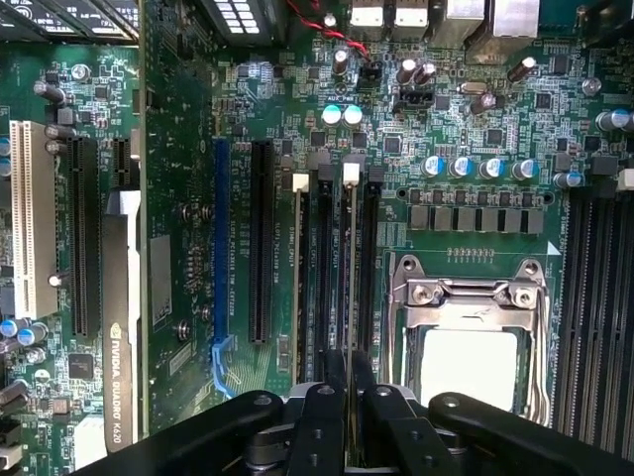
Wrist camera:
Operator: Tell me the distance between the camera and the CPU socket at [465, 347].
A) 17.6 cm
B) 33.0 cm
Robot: A) 17.6 cm
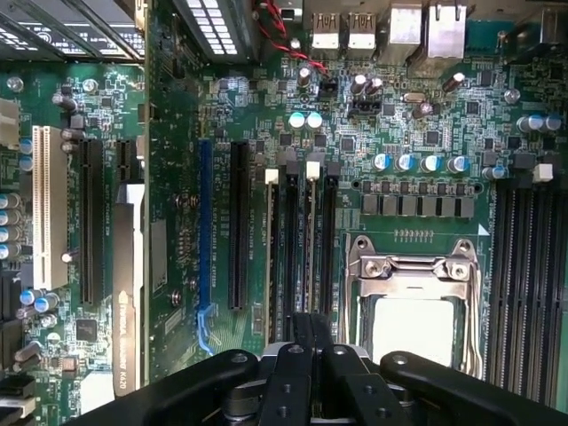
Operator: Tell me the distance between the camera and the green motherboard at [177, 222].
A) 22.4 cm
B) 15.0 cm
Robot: B) 15.0 cm
